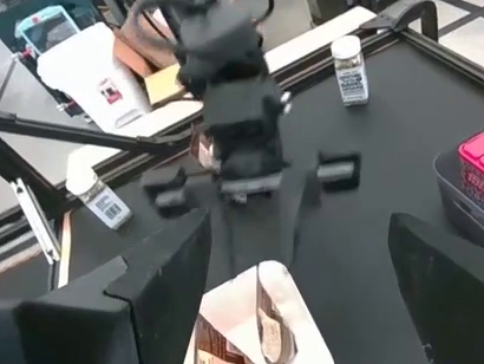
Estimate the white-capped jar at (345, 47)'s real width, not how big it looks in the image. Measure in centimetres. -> 4.5 centimetres
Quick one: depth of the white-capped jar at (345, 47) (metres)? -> 0.590 metres
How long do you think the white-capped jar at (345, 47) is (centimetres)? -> 11.3 centimetres
